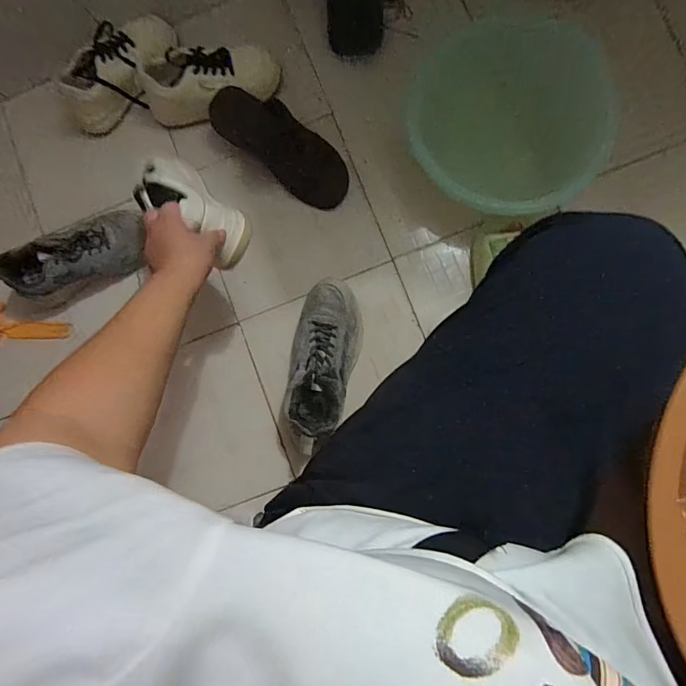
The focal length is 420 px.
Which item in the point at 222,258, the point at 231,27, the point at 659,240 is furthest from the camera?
the point at 231,27

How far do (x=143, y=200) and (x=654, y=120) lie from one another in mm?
892

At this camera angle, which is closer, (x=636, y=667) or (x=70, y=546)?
(x=70, y=546)

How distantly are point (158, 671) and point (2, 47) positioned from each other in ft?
3.359

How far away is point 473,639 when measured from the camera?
0.177 meters

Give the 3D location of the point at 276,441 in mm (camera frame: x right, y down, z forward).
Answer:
(-119, 177, 756)

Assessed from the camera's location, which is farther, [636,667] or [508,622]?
[636,667]

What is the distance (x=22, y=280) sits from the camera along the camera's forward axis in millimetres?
760

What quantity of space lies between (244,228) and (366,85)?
0.452 meters

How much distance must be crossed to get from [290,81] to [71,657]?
887 mm

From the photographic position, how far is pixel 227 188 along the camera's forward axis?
2.604 feet

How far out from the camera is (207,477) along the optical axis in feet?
2.486

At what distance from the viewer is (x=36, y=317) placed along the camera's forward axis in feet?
2.666

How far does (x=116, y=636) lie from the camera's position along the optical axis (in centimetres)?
15.8

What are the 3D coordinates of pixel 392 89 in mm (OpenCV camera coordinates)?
(93, -476, 788)

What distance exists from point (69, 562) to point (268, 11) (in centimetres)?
100.3

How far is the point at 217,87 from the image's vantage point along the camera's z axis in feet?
2.384

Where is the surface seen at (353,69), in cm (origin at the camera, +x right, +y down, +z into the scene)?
(2.0, -52.2, 80.2)

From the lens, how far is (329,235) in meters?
0.757

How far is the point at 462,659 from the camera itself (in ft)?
0.559

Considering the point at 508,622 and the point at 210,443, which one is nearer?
the point at 508,622

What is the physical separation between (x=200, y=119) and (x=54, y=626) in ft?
2.650

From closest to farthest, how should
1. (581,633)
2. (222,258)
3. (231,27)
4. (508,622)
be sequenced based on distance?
(508,622) < (581,633) < (222,258) < (231,27)
